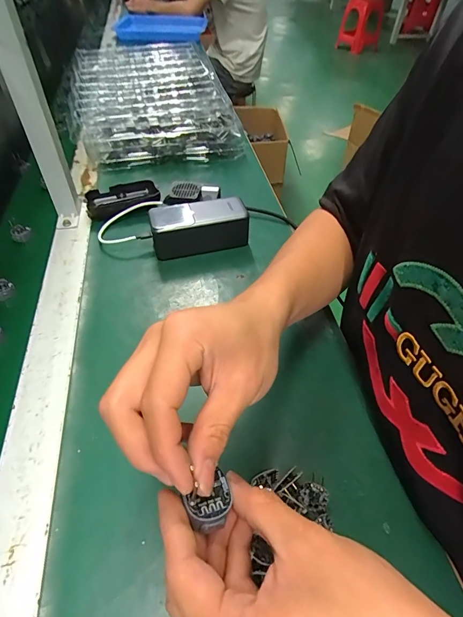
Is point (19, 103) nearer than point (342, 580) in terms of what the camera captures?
No

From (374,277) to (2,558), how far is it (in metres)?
0.358

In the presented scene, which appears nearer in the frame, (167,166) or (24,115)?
(24,115)

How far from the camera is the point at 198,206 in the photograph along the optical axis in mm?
482

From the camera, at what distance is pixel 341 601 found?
130 millimetres

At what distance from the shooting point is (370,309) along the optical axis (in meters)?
0.310

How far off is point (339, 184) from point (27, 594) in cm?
43.0

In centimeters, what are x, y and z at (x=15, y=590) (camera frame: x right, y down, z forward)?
(-15.2, 19.8, 25.1)

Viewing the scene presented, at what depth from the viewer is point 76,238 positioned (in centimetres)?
50.9

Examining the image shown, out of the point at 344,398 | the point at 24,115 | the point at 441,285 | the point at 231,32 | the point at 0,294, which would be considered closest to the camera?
the point at 441,285

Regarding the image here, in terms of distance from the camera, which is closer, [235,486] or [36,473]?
[235,486]

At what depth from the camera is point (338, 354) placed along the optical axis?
1.275ft

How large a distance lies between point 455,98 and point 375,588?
0.265 m

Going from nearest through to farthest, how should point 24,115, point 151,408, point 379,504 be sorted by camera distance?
point 151,408
point 379,504
point 24,115

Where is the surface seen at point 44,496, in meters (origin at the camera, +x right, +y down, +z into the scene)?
(-0.152, 0.153, 0.291)

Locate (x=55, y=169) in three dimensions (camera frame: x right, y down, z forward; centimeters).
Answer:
(-37.9, -30.0, 77.2)

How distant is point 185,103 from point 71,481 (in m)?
0.635

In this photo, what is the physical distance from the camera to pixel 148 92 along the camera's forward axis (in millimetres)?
696

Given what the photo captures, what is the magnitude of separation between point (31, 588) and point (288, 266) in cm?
29.9

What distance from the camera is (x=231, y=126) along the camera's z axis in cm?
65.9

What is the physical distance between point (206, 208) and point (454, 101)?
310mm

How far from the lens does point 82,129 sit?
0.626 metres

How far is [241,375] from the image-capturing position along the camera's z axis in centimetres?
19.5
